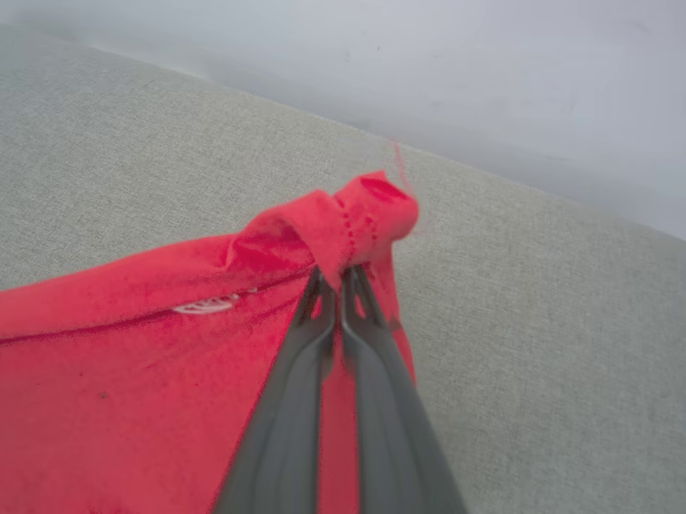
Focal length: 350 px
- How much greater is the camera distance to the spot at pixel (603, 135) than to the spot at pixel (444, 387)? Tell me briefly.
- Close to 7.4 inches.
- Need depth of the spot at pixel (163, 33) from the camera. Tell me briefly.
- Looks like 19.7 inches.
- Please report the distance between the lens and the spot at pixel (317, 100). Tell me briefly.
- 20.2 inches, roughly.
- How far into the scene is the spot at pixel (26, 182), counting from the camera? Tell me briefly.
- Its depth is about 10.6 inches.
- Report the depth value at the spot at pixel (624, 382). Tell me briefly.
- Approximately 9.5 inches.
